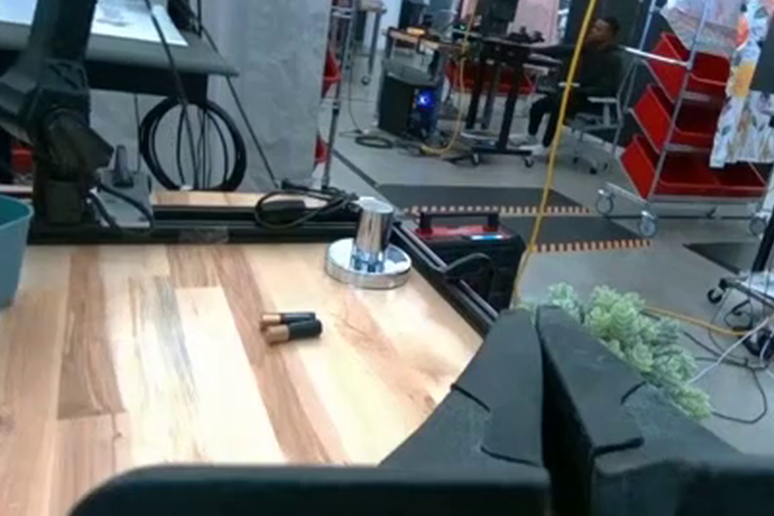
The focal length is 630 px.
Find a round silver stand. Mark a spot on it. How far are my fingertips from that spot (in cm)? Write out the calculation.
Where the fingertips would meet: at (521, 337), depth ≈ 10.9 cm
Round silver stand: at (366, 263), depth ≈ 69.8 cm
Forward = object depth − fingertip depth = 69.8 − 10.9 = 58.9 cm
Right of the fingertips ≈ -11.5 cm
Down from the fingertips ≈ 1.8 cm
Distance = √(forward² + right² + down²) = √(58.9² + (-11.5)² + 1.8²) = 60.0 cm
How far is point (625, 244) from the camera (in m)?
3.863
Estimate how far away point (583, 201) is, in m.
4.605
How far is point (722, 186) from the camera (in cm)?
429.3
